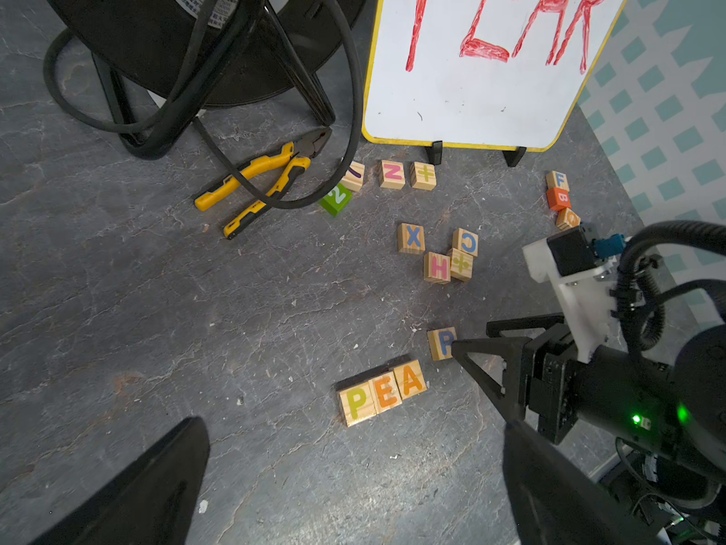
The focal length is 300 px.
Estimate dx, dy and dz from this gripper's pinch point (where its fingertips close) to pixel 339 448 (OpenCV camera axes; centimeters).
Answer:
(-1.9, 10.2, 18.5)

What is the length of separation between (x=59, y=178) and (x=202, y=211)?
119 mm

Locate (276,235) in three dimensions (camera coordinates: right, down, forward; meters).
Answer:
(-0.092, -0.037, 0.317)

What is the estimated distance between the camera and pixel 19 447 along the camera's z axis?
20.8cm

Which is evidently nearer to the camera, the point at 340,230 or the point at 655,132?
the point at 340,230

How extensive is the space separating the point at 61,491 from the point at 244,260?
7.97 inches

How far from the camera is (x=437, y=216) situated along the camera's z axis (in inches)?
15.80

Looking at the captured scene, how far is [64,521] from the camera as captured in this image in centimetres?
5.8

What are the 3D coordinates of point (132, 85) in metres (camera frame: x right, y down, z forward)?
(-0.241, -0.183, 0.304)

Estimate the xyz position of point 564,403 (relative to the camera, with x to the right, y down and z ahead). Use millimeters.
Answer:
(150, 91, 235)

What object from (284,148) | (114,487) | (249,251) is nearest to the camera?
(114,487)

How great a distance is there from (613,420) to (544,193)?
36.7 centimetres

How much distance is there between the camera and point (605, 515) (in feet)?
0.206

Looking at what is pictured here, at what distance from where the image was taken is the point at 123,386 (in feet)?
0.779

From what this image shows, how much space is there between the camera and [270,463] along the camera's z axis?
0.259 meters

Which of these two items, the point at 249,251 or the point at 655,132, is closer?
the point at 249,251

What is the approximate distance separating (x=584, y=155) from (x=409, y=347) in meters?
0.506

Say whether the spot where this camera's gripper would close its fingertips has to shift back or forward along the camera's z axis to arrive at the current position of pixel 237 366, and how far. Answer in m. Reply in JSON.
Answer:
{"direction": "forward", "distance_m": 0.174}

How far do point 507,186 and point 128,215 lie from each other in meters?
0.483

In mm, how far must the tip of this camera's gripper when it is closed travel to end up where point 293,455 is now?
206

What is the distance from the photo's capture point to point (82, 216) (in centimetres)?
25.9

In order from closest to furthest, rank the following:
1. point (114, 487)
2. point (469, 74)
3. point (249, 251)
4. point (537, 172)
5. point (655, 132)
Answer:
point (114, 487) < point (249, 251) < point (469, 74) < point (537, 172) < point (655, 132)

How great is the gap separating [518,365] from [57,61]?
50.5 cm

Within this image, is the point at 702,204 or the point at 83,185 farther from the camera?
the point at 702,204

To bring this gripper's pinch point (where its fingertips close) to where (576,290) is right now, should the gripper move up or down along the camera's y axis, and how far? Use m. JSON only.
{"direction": "up", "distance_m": 0.035}

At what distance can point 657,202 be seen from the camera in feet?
1.908

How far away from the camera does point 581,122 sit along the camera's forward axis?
600 mm
